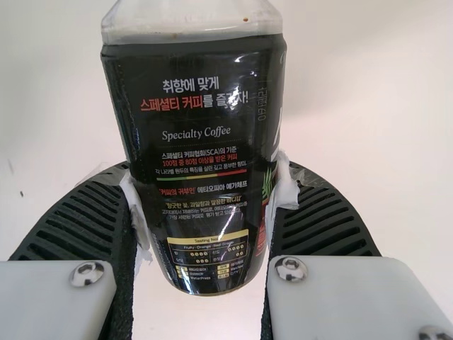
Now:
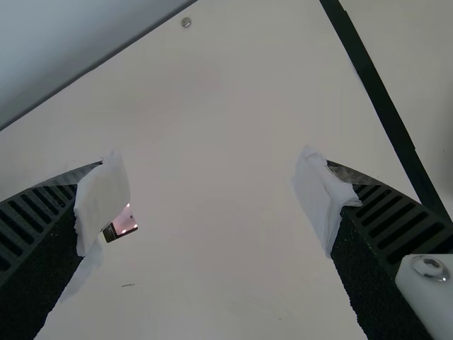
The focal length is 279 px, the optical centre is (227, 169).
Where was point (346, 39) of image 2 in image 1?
out of view
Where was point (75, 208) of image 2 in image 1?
on the gripper
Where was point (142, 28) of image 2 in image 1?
out of view
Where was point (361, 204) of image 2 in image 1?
on the gripper
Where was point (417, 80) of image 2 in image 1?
out of view
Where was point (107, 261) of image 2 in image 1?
hidden
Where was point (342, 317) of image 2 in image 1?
out of view
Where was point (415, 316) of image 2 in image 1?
on the gripper
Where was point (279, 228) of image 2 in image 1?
out of view
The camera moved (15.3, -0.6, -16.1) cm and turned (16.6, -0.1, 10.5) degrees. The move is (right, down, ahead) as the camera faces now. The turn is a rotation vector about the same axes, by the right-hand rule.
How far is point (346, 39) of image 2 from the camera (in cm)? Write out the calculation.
Match in image 1: out of view, so can't triangulate
Estimated depth ≈ 32.6 cm
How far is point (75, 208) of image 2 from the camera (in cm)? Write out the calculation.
Match in image 1: it moves with the camera, so can't triangulate
Estimated depth ≈ 8.3 cm
